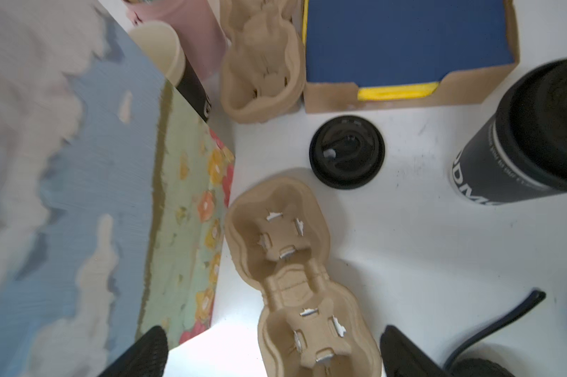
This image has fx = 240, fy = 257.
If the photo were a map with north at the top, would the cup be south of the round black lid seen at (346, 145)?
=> no
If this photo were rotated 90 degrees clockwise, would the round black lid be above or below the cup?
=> below
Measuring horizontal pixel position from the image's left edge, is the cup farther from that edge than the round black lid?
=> no
